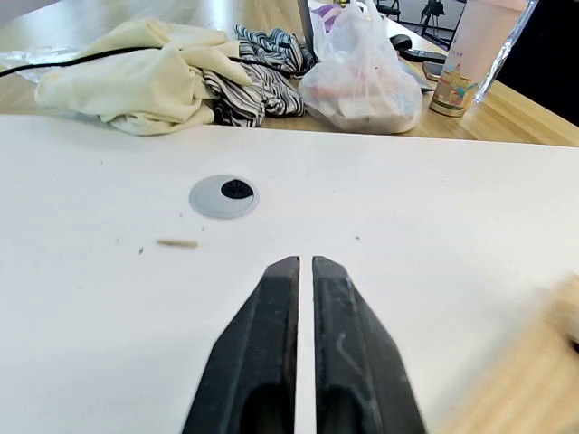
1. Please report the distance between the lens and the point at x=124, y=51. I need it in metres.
0.316 m.
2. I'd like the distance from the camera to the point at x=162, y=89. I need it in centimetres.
28.8 cm.
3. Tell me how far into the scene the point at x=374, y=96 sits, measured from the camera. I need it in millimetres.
374 mm.
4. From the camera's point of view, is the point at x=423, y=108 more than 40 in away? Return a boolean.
False
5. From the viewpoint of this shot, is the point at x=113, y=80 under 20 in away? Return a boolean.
True
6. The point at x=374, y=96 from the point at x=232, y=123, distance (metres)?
0.194 m.
